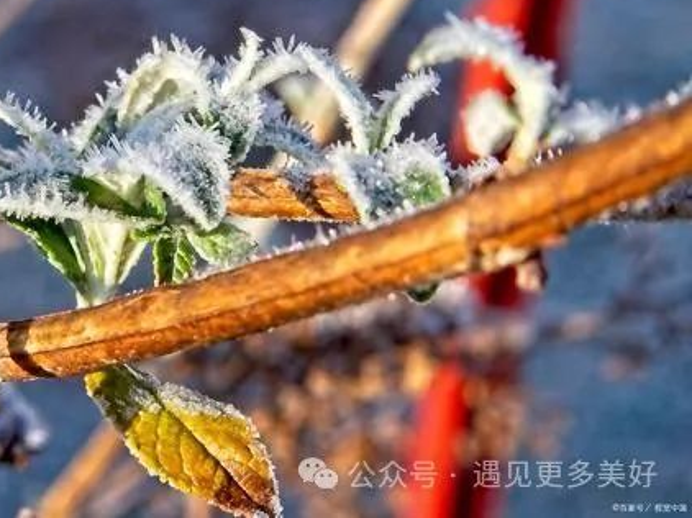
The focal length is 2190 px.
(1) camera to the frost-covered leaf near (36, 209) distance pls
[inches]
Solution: Approx. 10.5 inches.
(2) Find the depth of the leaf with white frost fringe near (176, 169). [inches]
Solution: Approx. 10.5 inches.
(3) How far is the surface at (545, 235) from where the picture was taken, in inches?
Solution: Approx. 9.0 inches.
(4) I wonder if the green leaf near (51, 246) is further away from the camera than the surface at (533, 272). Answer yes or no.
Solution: Yes.
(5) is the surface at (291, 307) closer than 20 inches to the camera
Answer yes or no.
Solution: Yes.
